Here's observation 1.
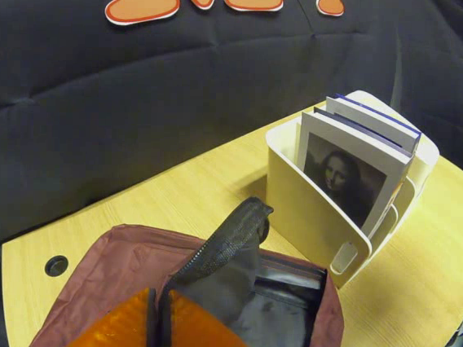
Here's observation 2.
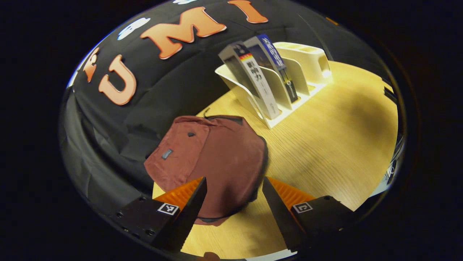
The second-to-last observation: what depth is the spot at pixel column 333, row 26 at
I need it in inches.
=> ~22.5 in
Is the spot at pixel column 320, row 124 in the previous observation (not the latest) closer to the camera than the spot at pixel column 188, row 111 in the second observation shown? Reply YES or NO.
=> YES
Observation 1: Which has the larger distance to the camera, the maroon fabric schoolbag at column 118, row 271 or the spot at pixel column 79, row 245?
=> The spot at pixel column 79, row 245
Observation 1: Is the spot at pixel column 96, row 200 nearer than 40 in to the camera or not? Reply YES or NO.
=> YES
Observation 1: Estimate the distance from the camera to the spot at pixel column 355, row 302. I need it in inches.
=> ~13.8 in
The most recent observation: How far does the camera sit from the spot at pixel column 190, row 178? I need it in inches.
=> ~10.5 in
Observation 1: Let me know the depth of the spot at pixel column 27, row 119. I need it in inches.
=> ~12.1 in
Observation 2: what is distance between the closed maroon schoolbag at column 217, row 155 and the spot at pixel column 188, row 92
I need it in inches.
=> ~17.9 in
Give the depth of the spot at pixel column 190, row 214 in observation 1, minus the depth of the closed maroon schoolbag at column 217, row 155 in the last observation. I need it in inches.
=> 9.7 in
